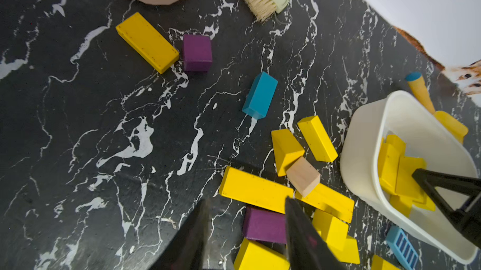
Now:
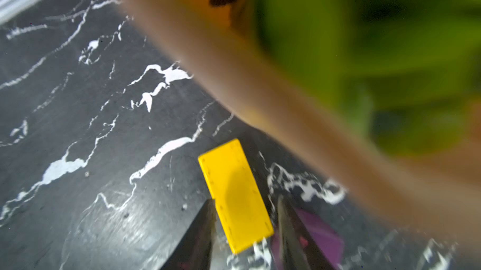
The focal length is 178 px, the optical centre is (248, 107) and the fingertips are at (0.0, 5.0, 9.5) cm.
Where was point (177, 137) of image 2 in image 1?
[95, 28]
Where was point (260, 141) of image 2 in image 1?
[155, 18]
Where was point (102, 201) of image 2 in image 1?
[55, 79]
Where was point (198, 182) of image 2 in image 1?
[125, 49]
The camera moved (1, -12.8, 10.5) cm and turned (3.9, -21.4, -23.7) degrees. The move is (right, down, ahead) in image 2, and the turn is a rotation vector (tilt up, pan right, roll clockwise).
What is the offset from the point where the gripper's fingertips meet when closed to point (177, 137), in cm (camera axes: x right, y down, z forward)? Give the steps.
In image 1: (95, 28)
Lens distortion: small
With the camera's turn undone = (95, 28) rotated by (-3.9, 21.4, 23.7) degrees = (218, 22)
Disparity in y = 22 - 137 = -115 px
Pixels from centre = 22 - 107 = -85 px
Depth = (focal length · move down - pixels from centre · move ahead) / disparity = (178 · (-12.8) - (-85) · 10.5) / (-115) = (-2278.4 - (-892.5)) / (-115) = -1385.9 / (-115) = 12.1 cm
Right of the camera = (x - centre x) · depth / focal length = (177 - 248) · 12.1 / 178 = -4.8 cm
Down from the camera = (y - centre y) · depth / focal length = (137 - 107) · 12.1 / 178 = 2.0 cm
From the fingertips = (right, down, depth) - fingertips = (-4.8, 2.0, 12.1) - (0.0, 5.0, 9.5) = (-4.8, -3.0, 2.6) cm
If I closed now, would that point be between the fingertips? no
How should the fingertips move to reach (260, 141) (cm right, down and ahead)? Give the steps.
In image 1: (155, 18)
Lens distortion: small, but non-square pixels can throw off triangulation
Depth ≈ 13.3 cm
Right of the camera = (x - centre x) · depth / focal length = (260 - 248) · 13.3 / 178 = 0.9 cm
Down from the camera = (y - centre y) · depth / focal length = (141 - 107) · 13.3 / 178 = 2.5 cm
From the fingertips = (right, down, depth) - fingertips = (0.9, 2.5, 13.3) - (0.0, 5.0, 9.5) = (0.9, -2.5, 3.8) cm
If I closed now, would that point be between the fingertips? no
